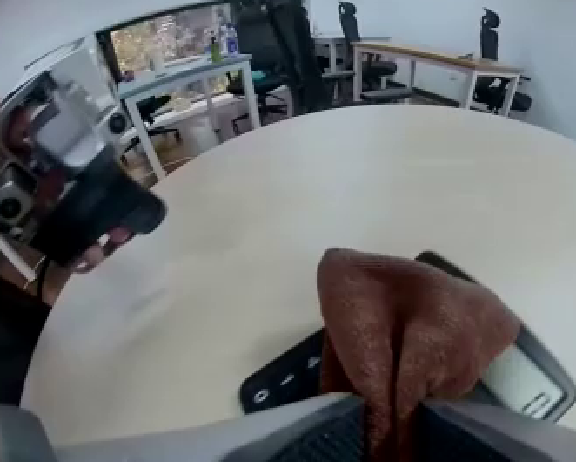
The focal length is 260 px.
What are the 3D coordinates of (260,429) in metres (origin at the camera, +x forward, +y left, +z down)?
(0.071, 0.013, 0.059)

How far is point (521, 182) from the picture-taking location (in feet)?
0.826

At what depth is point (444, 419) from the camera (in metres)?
0.061

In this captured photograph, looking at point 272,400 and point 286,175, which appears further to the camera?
point 286,175

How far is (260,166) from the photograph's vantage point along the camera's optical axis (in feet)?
1.188

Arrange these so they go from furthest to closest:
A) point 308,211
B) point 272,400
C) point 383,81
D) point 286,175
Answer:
1. point 383,81
2. point 286,175
3. point 308,211
4. point 272,400

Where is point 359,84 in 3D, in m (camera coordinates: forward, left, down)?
(2.158, -0.541, -1.307)

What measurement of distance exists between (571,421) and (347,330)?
168 mm

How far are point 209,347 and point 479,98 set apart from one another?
112.68 inches

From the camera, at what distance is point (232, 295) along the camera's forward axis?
0.213 meters

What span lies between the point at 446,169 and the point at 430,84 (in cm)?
350.5

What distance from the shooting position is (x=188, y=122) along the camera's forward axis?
325.2 cm

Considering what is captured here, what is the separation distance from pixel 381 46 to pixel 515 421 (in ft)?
7.671

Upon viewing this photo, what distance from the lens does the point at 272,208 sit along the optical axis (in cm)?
28.7

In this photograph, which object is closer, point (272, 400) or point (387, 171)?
point (272, 400)

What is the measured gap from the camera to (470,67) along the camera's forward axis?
1207 millimetres

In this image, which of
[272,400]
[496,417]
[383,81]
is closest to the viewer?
[496,417]

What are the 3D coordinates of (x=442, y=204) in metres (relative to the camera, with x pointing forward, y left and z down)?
(0.243, -0.159, -0.032)

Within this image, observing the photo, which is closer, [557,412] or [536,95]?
[557,412]

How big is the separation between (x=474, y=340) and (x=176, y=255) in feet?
0.838

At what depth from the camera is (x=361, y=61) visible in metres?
2.048

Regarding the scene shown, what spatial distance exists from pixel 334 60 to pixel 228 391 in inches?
138.72

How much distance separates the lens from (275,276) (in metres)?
0.219
